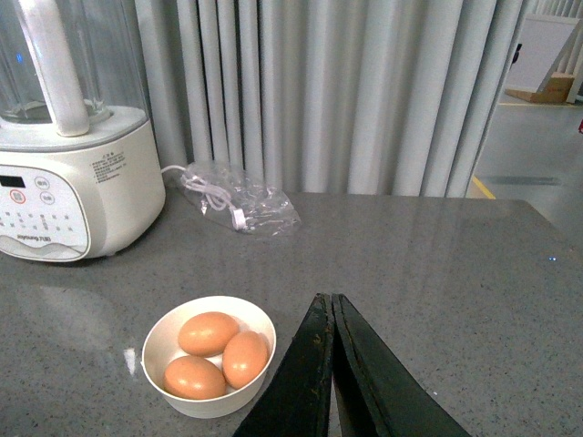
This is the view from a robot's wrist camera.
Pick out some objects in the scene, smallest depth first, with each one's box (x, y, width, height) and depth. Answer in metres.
brown egg: [164, 356, 62, 44]; 0.303 m
brown egg: [222, 331, 47, 59]; 0.322 m
white bowl: [142, 296, 134, 123]; 0.341 m
brown egg: [178, 311, 61, 46]; 0.349 m
gray curtain: [136, 0, 398, 197]; 0.638 m
clear plastic bag: [180, 161, 121, 75]; 0.643 m
white cable: [161, 165, 85, 64]; 0.650 m

